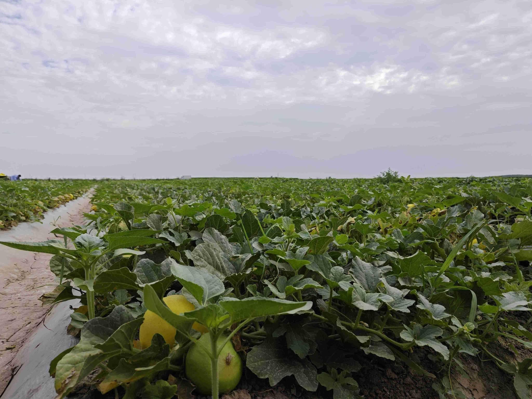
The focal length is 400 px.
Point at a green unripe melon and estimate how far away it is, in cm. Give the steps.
Position in the image: (205, 367)
Endpoints: (186, 353), (240, 378)
Span in the image = √((240 - 186)² + (378 - 353)²) = 60 px
Real span ≈ 13.6 cm
Depth = focal length · real span / span in the image = 400 · 13.6 / 60 = 90.7 cm
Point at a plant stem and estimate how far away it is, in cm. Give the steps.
Position in the image: (89, 295)
Endpoints: (86, 266), (91, 318)
Span in the image = √((91 - 86)² + (318 - 266)²) = 52 px
Real span ≈ 13.4 cm
Depth = focal length · real span / span in the image = 400 · 13.4 / 52 = 103.1 cm
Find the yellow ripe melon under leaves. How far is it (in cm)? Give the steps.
Position in the image: (163, 325)
Endpoints: (139, 339), (192, 304)
Span in the image = √((192 - 139)² + (339 - 304)²) = 64 px
Real span ≈ 15.6 cm
Depth = focal length · real span / span in the image = 400 · 15.6 / 64 = 97.5 cm
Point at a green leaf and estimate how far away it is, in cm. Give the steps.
Position in the image: (260, 307)
Endpoints: (221, 306), (312, 306)
Span in the image = 312 - 221 = 91 px
Real span ≈ 15.7 cm
Depth = focal length · real span / span in the image = 400 · 15.7 / 91 = 69.0 cm
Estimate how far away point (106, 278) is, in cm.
100.6
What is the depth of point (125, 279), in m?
1.016
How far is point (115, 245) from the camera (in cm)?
99.1
